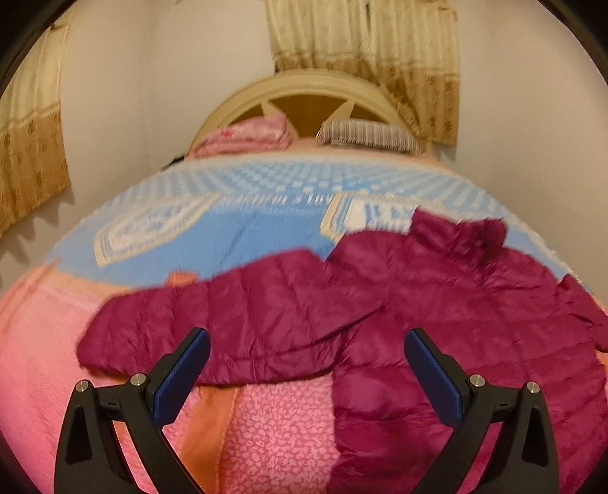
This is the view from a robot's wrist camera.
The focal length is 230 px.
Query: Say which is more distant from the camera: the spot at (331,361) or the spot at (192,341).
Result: spot at (331,361)
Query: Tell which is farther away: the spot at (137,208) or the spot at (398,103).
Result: spot at (398,103)
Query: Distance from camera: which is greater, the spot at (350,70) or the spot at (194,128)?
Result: spot at (194,128)
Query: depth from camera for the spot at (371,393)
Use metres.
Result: 0.151
